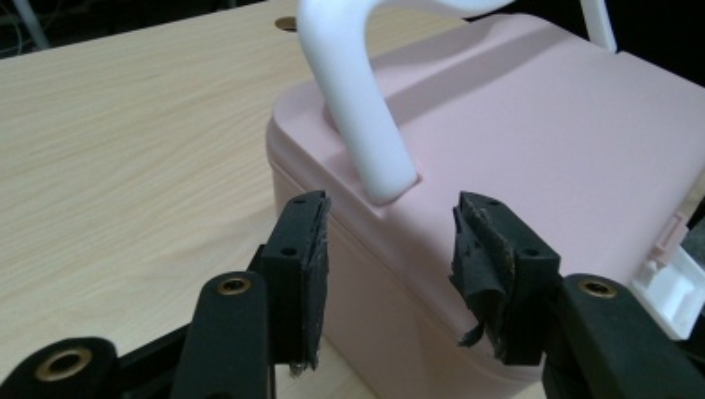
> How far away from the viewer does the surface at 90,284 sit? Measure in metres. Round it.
It's about 0.26 m away.
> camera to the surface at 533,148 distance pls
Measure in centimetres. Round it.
Approximately 16 cm.
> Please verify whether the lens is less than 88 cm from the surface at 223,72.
Yes.
